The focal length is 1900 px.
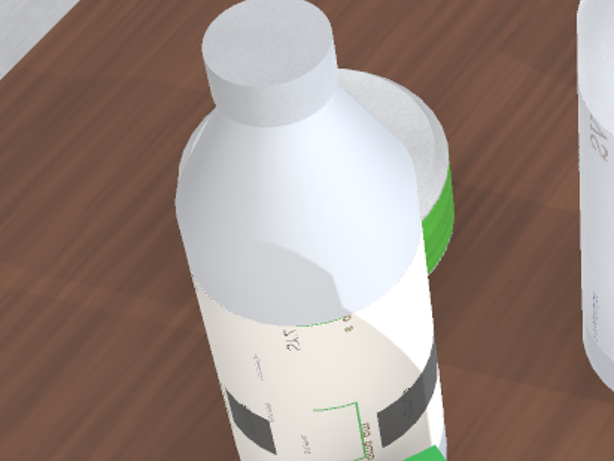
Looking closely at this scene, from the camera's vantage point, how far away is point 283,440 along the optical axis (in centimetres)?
50.4

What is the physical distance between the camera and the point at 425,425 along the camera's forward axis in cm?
52.0

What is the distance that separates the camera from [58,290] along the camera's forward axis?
613 millimetres

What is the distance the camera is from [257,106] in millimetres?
429

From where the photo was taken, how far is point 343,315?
46.3 centimetres

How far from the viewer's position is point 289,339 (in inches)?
18.42
